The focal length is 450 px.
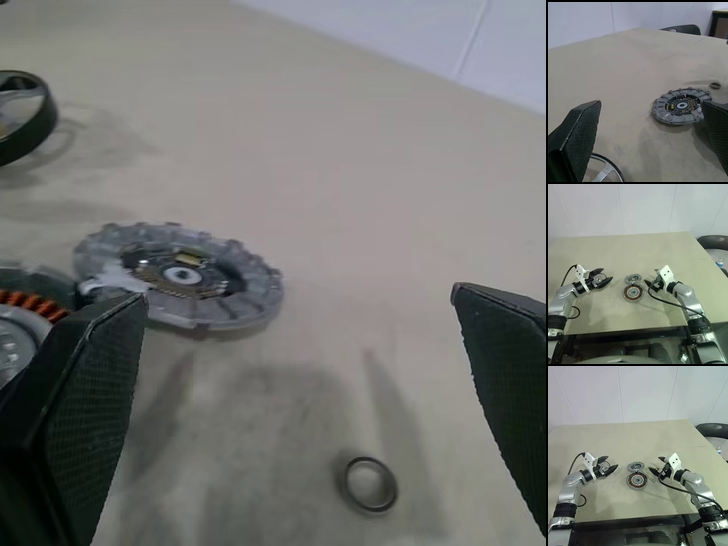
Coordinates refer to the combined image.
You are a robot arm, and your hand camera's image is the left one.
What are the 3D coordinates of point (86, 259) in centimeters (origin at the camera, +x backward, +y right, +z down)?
(-19.3, -8.2, -0.6)

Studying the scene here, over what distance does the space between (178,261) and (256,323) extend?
0.05 meters

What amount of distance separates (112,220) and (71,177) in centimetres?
5.0

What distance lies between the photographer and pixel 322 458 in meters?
0.16

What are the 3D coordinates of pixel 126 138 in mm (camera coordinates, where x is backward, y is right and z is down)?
(-315, -104, -96)

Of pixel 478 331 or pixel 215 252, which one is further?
pixel 215 252

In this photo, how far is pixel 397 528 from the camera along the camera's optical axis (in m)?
0.14

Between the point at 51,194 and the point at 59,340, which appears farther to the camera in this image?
the point at 51,194

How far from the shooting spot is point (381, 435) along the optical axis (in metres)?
0.17

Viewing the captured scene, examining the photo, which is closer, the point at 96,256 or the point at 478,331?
the point at 478,331

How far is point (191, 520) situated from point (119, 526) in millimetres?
21

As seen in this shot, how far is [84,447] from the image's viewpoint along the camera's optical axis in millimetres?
67

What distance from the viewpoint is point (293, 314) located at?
0.21 meters

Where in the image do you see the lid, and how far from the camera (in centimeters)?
[181, 277], 20.1 centimeters

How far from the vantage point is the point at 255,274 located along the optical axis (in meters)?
0.21

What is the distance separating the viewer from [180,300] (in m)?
0.19

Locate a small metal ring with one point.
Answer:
[368,484]

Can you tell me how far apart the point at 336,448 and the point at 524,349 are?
103 millimetres

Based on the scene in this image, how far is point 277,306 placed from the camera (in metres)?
0.21
